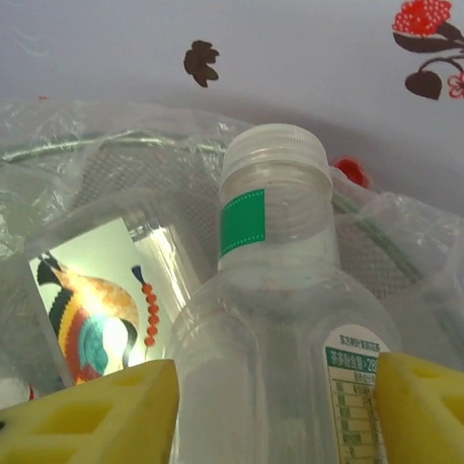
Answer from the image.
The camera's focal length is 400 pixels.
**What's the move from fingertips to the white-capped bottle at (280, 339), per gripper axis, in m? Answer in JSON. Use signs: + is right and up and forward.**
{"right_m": 0.001, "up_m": 0.002, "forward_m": 0.010}

